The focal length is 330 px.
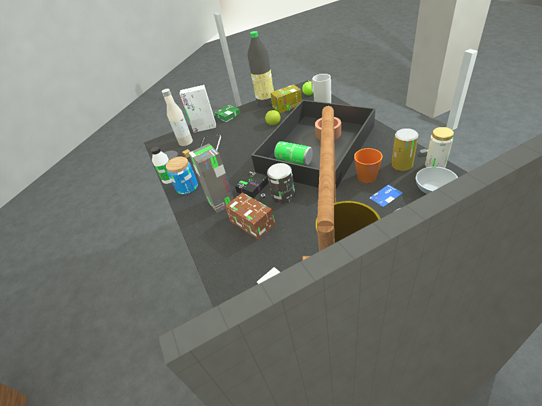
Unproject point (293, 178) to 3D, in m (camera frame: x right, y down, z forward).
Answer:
(0.075, -0.082, 1.086)

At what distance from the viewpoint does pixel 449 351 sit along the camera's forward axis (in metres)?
0.596

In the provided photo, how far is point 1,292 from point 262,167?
1.990 m

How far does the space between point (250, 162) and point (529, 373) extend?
137.9 cm

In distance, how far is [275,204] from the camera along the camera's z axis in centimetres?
103.3

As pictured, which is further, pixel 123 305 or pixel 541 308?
pixel 123 305

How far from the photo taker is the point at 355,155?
1.015 m

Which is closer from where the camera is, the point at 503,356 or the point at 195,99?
the point at 503,356

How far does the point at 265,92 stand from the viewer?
4.774 ft

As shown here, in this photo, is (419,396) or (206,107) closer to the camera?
(419,396)

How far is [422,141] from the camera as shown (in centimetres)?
247.1

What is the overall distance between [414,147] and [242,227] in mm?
575

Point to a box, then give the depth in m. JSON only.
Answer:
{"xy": [250, 215], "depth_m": 0.917}

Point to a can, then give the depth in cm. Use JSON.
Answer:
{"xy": [293, 153], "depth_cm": 111.6}

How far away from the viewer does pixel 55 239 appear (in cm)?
230.6

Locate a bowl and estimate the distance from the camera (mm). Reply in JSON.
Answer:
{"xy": [433, 178], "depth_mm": 991}

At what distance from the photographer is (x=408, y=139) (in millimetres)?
968

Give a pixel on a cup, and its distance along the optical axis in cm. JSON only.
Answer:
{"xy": [367, 170], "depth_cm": 99.2}

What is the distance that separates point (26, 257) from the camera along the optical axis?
7.292ft

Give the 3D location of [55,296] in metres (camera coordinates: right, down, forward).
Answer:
(-1.282, 0.554, 1.945)

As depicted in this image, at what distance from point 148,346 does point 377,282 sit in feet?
5.410
